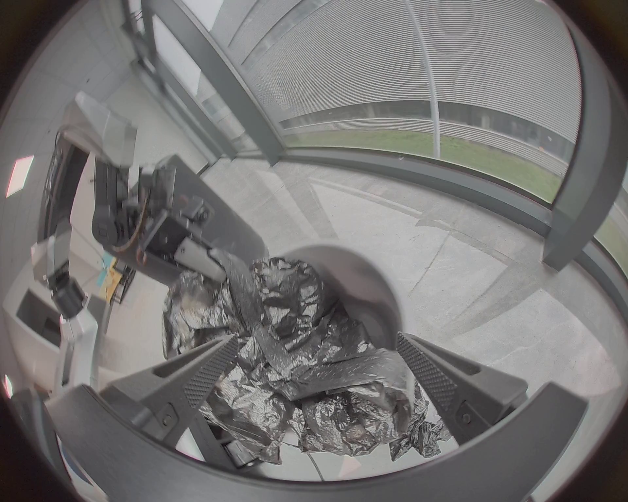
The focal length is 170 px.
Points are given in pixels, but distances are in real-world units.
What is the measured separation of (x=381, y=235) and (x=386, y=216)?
7.0 cm

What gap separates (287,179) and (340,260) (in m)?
0.820

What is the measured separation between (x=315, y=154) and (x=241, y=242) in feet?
2.134

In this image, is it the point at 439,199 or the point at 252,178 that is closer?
the point at 439,199

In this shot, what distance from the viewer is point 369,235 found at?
0.469m

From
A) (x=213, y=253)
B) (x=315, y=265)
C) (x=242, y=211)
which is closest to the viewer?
(x=213, y=253)

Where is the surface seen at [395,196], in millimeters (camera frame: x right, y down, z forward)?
(265, -178, 501)

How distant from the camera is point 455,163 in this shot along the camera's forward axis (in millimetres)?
407

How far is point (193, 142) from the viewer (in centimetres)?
239.4

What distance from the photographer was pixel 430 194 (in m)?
0.444

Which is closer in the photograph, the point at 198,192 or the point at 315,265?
the point at 315,265

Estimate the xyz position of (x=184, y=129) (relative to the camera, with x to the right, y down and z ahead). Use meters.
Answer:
(-2.353, -2.231, 2.170)

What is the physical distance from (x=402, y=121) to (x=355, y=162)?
247mm

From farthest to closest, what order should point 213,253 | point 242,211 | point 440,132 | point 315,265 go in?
point 242,211 > point 440,132 > point 315,265 > point 213,253

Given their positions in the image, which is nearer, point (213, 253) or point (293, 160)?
point (213, 253)

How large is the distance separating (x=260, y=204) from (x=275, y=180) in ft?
0.669

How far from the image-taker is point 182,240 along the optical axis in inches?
6.72

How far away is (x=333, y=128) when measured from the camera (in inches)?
27.40

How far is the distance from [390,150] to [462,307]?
0.602 m

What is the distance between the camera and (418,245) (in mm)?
384

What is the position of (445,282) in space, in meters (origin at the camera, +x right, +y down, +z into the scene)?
(0.290, 0.068, 0.310)

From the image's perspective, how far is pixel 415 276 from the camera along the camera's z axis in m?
0.352

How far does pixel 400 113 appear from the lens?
42.1cm
